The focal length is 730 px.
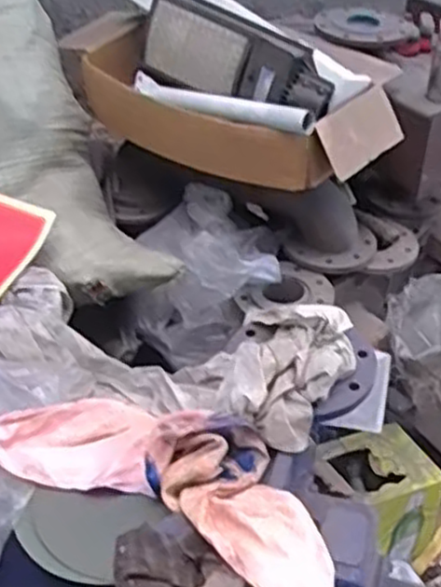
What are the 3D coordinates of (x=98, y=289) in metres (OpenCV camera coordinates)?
(-0.231, -0.005, 1.447)

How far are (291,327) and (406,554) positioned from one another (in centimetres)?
72.3

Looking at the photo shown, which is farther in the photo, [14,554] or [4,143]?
[4,143]

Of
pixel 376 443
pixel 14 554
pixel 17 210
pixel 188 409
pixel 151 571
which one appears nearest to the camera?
pixel 151 571

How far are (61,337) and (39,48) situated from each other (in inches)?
25.66

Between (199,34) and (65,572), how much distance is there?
113.6cm

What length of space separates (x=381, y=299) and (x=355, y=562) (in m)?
0.86

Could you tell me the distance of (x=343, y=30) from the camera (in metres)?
1.80

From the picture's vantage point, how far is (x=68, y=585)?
1.01 metres

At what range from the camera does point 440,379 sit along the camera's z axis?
157.2 cm

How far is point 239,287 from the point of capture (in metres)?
1.51

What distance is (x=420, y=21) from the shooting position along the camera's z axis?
198.5 centimetres

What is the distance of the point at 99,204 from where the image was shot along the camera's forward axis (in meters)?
1.60

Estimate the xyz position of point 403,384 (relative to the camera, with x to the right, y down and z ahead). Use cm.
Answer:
(41.8, 20.7, 163.3)

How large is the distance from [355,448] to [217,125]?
29.65 inches

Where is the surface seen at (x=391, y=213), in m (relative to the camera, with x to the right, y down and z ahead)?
(0.414, -0.192, 1.769)

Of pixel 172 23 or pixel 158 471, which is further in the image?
pixel 172 23

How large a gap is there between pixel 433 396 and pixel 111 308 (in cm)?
73.0

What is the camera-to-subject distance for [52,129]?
5.213 feet

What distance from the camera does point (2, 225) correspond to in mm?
1373

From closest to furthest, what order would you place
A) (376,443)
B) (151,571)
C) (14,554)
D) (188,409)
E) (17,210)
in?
(151,571)
(14,554)
(188,409)
(17,210)
(376,443)

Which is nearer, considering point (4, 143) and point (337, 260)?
point (4, 143)

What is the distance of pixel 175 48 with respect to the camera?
1.67 metres
